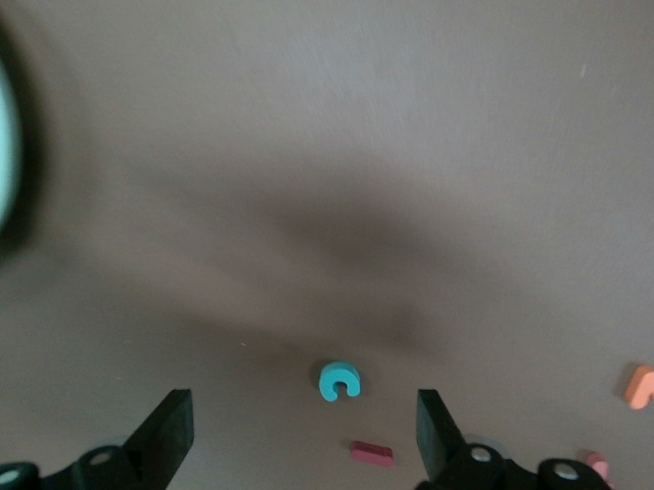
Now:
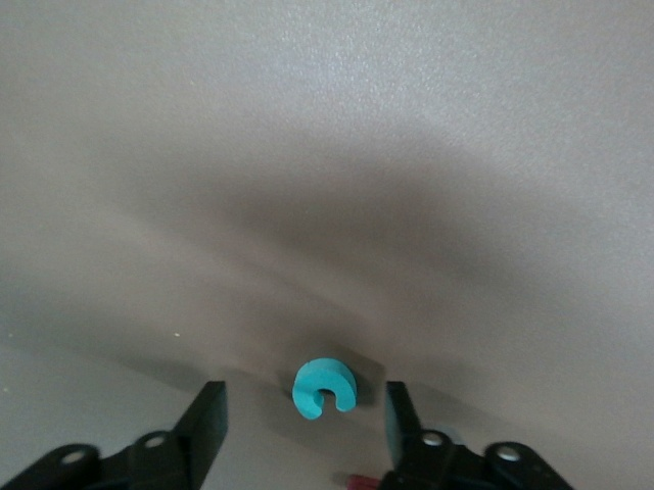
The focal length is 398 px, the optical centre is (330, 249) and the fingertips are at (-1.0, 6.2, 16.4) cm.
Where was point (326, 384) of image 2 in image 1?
[341, 378]
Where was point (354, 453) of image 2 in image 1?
[356, 424]
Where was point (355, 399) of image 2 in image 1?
[359, 388]
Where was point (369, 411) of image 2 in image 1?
[368, 396]
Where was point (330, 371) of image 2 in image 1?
[343, 369]
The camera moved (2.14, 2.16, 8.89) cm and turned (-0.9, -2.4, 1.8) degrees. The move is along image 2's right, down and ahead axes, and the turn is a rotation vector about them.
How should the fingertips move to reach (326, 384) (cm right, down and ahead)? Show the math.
Match in image 1: (341, 378)
Lens distortion: small
Corrected for the turn = (341, 378) rotated by (0.9, 2.4, -1.8) degrees = (362, 371)
Parallax in x = 362 - 326 = 36 px
Pixels from centre = 362 - 330 = 32 px
Depth = (focal length * move right - pixels from centre * move ahead) / parallax = (398 * 2.14 - 32 * 8.89) / 36 = (851.72 - 284.48) / 36 = 567.24 / 36 = 15.8 cm
Right of the camera = (x - centre x) * depth / focal length = (326 - 330) * 15.8 / 398 = -0.2 cm
Down from the camera = (y - centre y) * depth / focal length = (384 - 249) * 15.8 / 398 = 5.4 cm
From the fingertips = (right, down, depth) - fingertips = (-0.2, 5.4, 15.8) - (-1.0, 6.2, 16.4) = (0.8, -0.8, -0.6) cm
Between the fingers? yes
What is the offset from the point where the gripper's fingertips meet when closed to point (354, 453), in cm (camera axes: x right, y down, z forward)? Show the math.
Match in image 1: (356, 424)
Lens distortion: small
Corrected for the turn = (356, 424) rotated by (0.9, 2.4, -1.8) degrees = (378, 416)
Parallax in y = 416 - 453 = -37 px
Pixels from centre = 416 - 249 = 167 px
Depth = (focal length * move down - pixels from centre * move ahead) / parallax = (398 * 2.16 - 167 * 8.89) / (-37) = (859.68 - 1484.63) / (-37) = -624.95 / (-37) = 16.9 cm
Right of the camera = (x - centre x) * depth / focal length = (354 - 330) * 16.9 / 398 = 1.0 cm
Down from the camera = (y - centre y) * depth / focal length = (453 - 249) * 16.9 / 398 = 8.7 cm
From the fingertips = (right, down, depth) - fingertips = (1.0, 8.7, 16.9) - (-1.0, 6.2, 16.4) = (2.0, 2.5, 0.5) cm
Between the fingers? no
